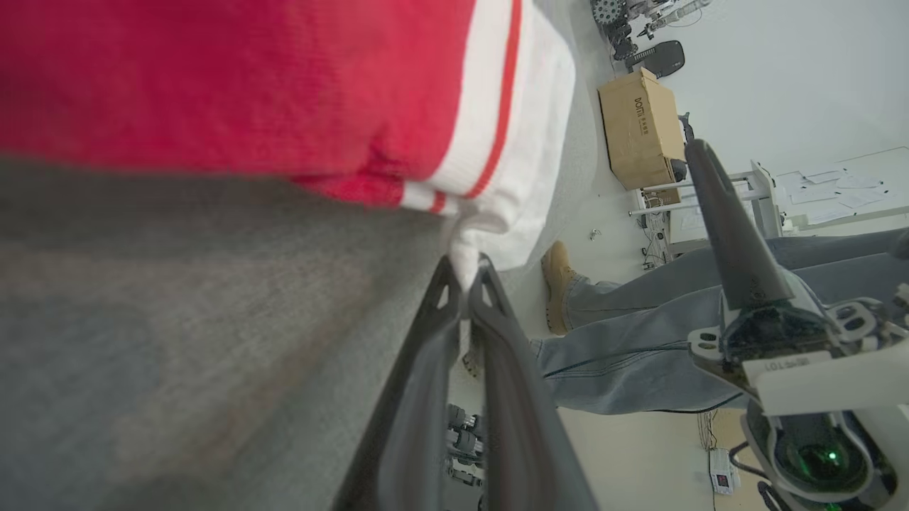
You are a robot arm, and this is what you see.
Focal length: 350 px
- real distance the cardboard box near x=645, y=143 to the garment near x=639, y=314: 1.6 meters
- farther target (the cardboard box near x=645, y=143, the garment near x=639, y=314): the cardboard box
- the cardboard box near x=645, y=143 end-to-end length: 0.7 meters
